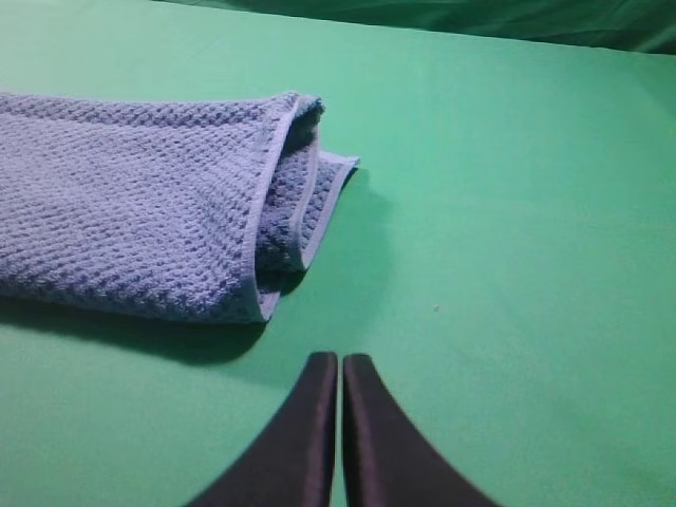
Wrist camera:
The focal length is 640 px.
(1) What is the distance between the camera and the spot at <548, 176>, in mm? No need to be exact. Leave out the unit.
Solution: 463
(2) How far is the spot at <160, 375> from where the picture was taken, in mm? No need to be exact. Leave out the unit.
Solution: 303
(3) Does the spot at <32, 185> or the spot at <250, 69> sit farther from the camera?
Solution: spot at <250, 69>
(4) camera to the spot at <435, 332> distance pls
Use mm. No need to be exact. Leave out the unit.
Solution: 332
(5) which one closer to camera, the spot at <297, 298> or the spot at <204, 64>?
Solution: spot at <297, 298>
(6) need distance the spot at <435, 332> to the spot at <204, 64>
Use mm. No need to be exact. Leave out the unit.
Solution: 385
